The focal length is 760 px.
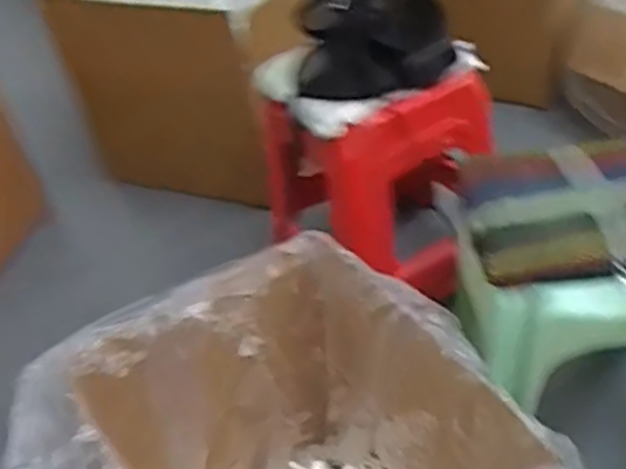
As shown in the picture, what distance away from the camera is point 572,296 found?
853 mm

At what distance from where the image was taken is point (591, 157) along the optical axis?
1.01 meters

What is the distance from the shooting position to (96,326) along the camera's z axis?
0.89 metres

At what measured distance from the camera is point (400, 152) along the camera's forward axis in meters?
1.21

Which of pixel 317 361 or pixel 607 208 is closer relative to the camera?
pixel 607 208

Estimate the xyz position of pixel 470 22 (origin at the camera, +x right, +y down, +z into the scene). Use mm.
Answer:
(392, -529, 1853)

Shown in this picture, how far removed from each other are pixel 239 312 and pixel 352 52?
492mm

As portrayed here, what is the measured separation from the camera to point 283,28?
150.7 centimetres

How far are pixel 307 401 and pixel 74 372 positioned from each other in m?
0.30

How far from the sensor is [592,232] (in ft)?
2.88

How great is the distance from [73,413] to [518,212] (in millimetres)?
540

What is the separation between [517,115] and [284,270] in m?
1.29

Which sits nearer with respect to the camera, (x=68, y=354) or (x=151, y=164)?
(x=68, y=354)

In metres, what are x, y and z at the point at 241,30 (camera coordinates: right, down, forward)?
(-0.135, -0.397, 1.514)

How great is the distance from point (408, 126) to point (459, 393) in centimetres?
53.3

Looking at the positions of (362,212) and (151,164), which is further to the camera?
(151,164)

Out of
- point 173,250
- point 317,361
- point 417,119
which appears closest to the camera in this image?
point 317,361

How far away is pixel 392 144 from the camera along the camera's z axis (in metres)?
1.20

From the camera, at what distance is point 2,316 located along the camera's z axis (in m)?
1.59

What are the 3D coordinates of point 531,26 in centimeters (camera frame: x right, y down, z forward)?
(55.1, -52.8, 185.9)

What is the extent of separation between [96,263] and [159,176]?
29.8 cm

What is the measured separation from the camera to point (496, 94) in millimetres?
1995

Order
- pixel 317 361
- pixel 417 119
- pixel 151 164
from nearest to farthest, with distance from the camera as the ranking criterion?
1. pixel 317 361
2. pixel 417 119
3. pixel 151 164
